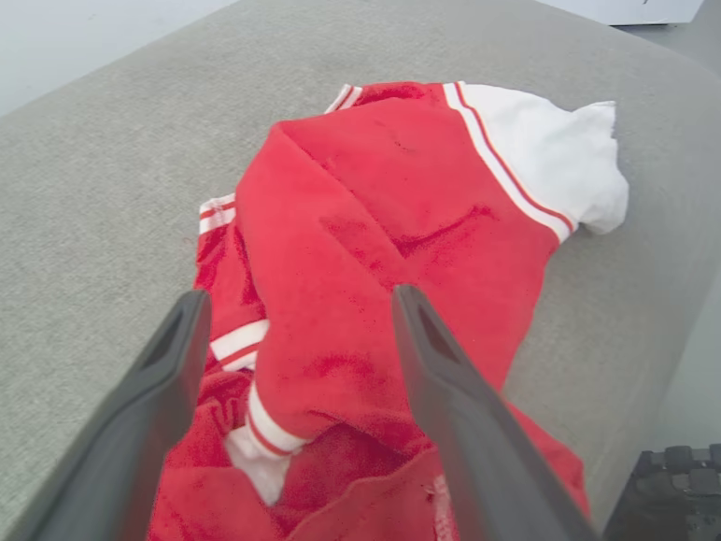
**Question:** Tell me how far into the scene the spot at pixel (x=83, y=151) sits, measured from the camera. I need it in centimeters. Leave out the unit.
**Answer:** 31.5

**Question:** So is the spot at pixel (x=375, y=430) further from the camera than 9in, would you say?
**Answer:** Nope

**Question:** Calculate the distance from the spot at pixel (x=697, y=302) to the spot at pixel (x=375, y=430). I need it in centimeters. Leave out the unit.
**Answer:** 21.9

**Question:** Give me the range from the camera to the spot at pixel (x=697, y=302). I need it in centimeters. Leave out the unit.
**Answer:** 27.0

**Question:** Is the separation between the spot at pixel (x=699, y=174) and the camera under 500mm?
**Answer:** Yep

